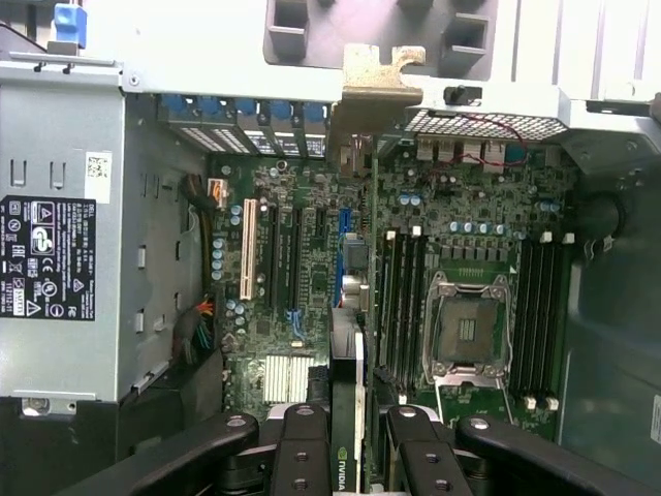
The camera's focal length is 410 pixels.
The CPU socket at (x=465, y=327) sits 37 cm from the camera.
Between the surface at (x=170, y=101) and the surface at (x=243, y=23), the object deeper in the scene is the surface at (x=243, y=23).
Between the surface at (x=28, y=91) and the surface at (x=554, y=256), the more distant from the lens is the surface at (x=554, y=256).
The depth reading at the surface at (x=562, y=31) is 37 cm.
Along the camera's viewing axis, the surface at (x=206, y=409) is 30 cm out.
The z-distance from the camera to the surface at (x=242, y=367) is 36 cm.
